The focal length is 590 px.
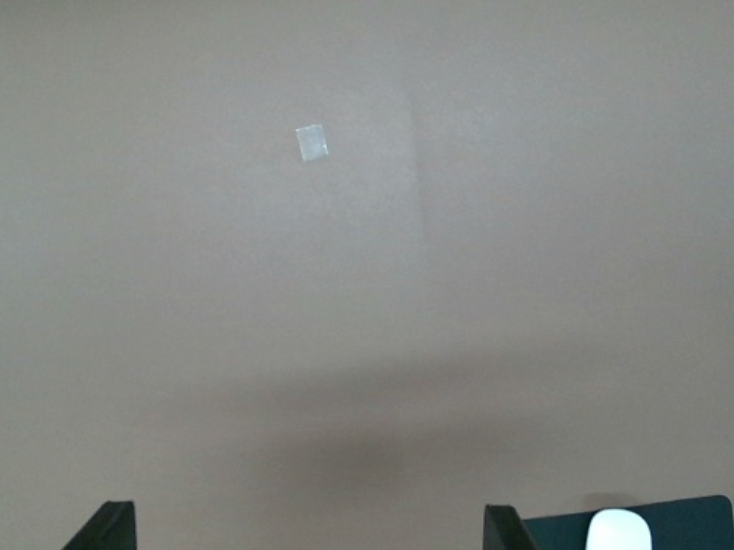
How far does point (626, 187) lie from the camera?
1.737 feet

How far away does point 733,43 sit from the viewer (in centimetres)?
51.8

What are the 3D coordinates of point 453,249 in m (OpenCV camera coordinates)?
(0.078, -0.022, 0.538)

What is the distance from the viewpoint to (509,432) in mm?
547

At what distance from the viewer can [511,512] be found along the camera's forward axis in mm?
139

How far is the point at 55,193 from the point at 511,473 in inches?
19.83

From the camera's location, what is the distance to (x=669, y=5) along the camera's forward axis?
0.517 m

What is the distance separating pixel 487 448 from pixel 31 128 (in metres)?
0.522

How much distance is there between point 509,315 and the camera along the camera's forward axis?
540 mm

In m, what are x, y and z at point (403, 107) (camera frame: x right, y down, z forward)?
(0.032, -0.149, 0.531)

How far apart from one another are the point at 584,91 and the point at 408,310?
24.7 cm

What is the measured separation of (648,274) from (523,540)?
1.524 feet

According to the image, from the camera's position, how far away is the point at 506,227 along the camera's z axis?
0.535 metres

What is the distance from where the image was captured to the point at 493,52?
52.5 cm

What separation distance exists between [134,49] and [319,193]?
0.215 meters

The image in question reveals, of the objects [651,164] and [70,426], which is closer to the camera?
[651,164]

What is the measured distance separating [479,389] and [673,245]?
0.706 feet

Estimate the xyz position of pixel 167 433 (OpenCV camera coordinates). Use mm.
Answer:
(-193, 154, 559)

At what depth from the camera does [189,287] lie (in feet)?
1.800
